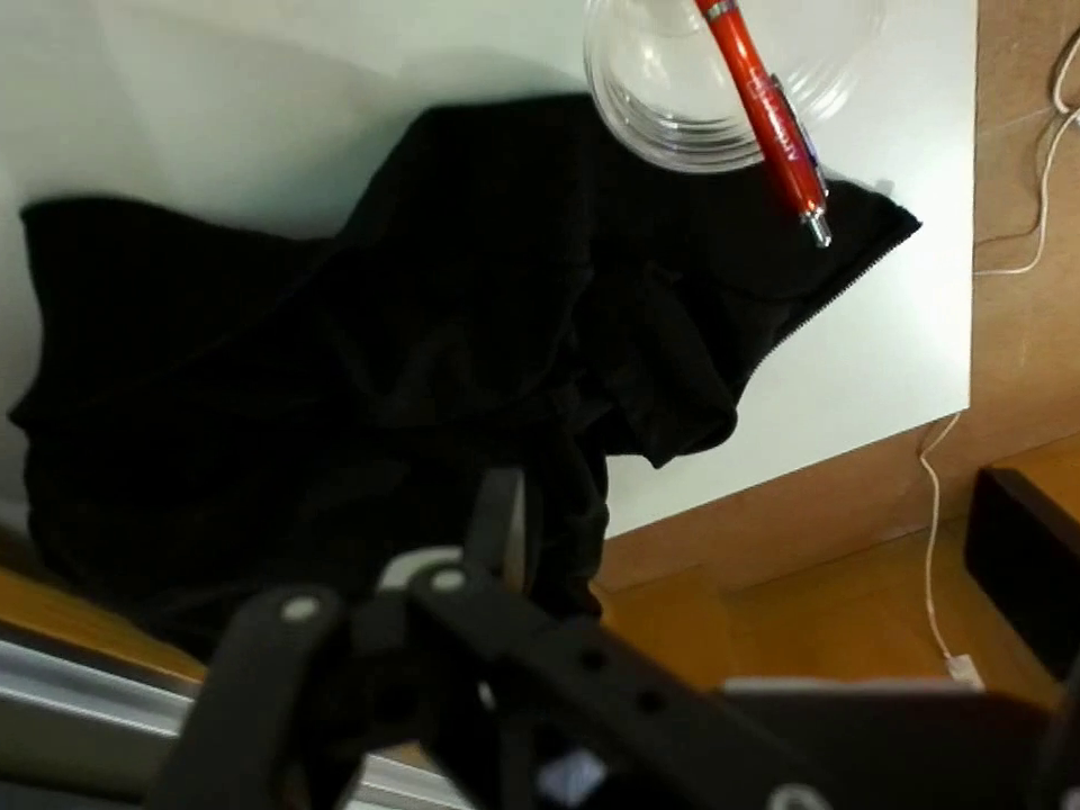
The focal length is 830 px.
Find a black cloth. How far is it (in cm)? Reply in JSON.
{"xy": [543, 305], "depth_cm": 37.6}
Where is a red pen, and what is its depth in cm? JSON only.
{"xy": [789, 153], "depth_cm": 29.0}
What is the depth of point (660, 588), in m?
2.924
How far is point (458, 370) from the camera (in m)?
0.384
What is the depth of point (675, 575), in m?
2.884
